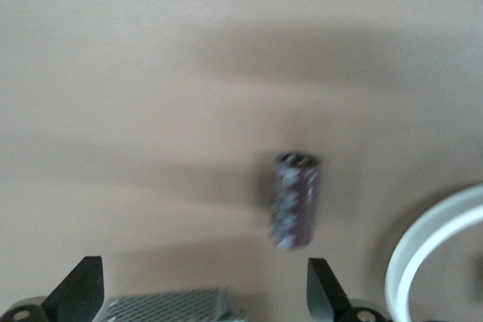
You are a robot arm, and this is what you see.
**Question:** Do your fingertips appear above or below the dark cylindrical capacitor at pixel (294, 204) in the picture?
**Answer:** The fingertips appear below the dark cylindrical capacitor at pixel (294, 204) in the picture.

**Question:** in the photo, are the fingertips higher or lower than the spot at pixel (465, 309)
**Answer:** In the photo, the fingertips appear higher than the spot at pixel (465, 309).

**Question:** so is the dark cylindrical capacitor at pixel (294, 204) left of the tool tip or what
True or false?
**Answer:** False

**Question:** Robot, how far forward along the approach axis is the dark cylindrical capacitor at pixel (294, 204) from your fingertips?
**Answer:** 3.1 inches or so.

